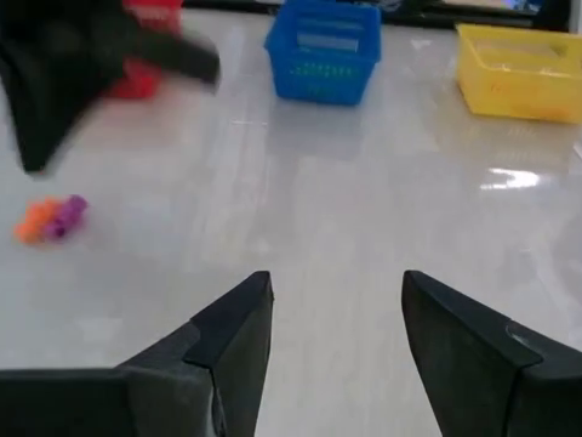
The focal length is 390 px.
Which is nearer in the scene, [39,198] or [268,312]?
[268,312]

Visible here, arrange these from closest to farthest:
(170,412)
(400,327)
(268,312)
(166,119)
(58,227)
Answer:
(170,412) → (268,312) → (400,327) → (58,227) → (166,119)

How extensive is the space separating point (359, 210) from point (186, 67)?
179 mm

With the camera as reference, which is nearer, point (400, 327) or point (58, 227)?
point (400, 327)

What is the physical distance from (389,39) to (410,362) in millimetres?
496

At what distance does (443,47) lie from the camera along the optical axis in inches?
22.21

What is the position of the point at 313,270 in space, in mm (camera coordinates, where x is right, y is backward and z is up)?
(16, -274, -36)

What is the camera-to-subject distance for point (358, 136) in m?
0.390

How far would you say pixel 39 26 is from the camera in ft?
0.655

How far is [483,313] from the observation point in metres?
0.077

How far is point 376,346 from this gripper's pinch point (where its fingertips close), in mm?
146

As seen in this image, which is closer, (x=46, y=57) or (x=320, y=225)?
(x=46, y=57)

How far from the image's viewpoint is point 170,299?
9.88 inches

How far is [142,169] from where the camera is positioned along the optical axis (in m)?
0.337

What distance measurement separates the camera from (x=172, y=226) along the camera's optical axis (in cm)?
29.5

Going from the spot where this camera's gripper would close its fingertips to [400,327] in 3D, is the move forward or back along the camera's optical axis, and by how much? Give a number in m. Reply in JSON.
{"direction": "forward", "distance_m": 0.138}

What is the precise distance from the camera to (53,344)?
0.740 ft

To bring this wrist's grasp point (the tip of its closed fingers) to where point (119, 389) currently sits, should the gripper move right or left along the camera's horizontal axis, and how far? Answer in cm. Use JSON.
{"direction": "left", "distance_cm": 2.9}

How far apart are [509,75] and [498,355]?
1.338 feet

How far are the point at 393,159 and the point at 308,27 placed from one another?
24.1 centimetres

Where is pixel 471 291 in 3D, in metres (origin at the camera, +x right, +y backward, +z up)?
(0.125, -0.268, -0.051)

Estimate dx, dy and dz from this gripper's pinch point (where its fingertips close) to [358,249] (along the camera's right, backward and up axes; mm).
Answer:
(37, -181, -3)

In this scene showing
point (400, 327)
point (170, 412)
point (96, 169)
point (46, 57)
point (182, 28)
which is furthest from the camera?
point (182, 28)

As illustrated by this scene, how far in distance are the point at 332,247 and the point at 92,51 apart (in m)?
0.191

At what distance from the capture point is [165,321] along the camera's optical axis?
0.240m

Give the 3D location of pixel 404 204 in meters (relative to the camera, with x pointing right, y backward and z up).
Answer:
(0.094, -0.324, 0.011)

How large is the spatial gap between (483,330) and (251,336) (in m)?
0.045
